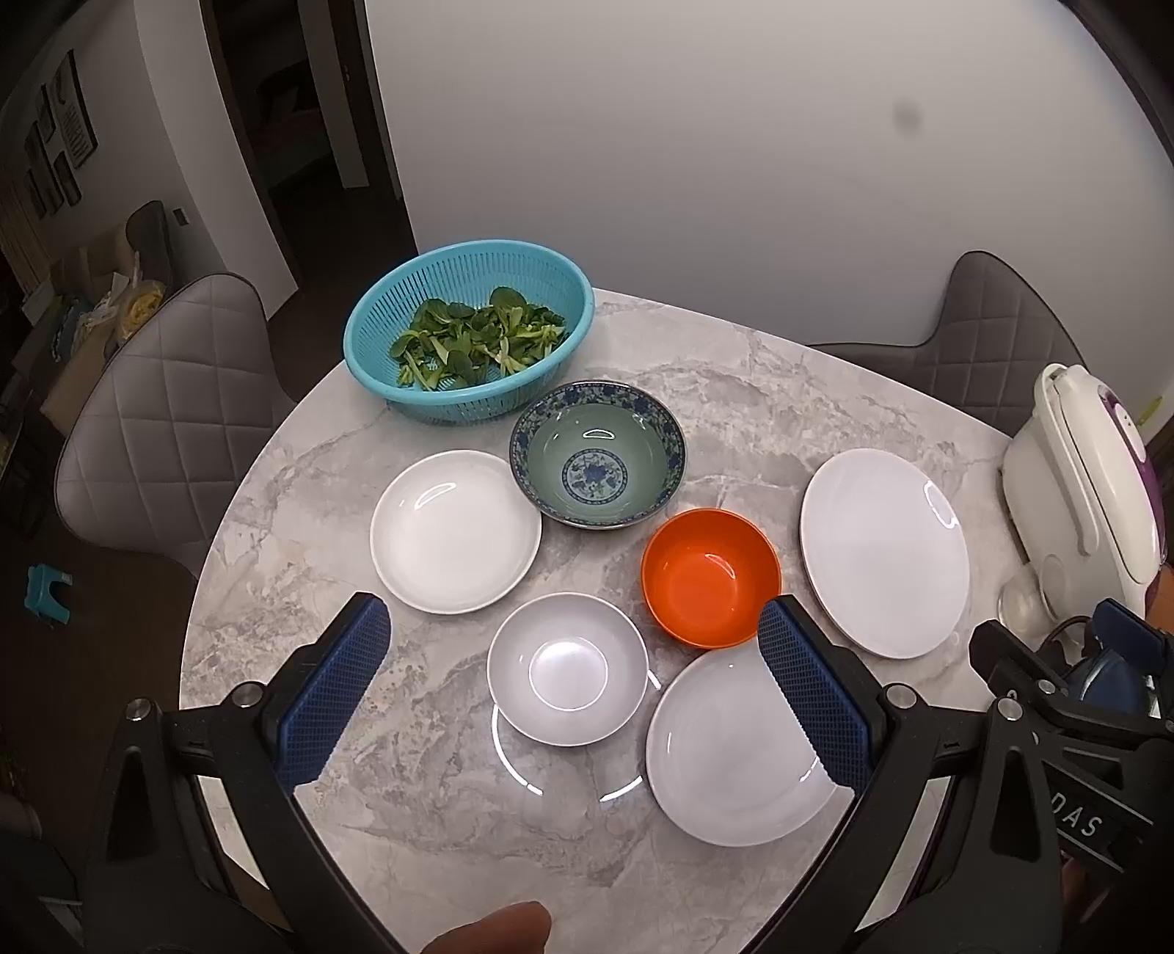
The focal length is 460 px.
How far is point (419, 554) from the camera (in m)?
0.393
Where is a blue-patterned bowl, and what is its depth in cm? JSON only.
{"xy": [599, 453], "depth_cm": 43.0}
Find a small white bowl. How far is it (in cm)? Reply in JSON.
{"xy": [567, 668], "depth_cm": 34.2}
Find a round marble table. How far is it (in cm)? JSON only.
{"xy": [734, 382], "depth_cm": 49.0}
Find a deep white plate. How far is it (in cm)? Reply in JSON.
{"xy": [734, 756], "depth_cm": 30.0}
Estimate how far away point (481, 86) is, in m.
0.654
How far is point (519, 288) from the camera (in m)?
0.511
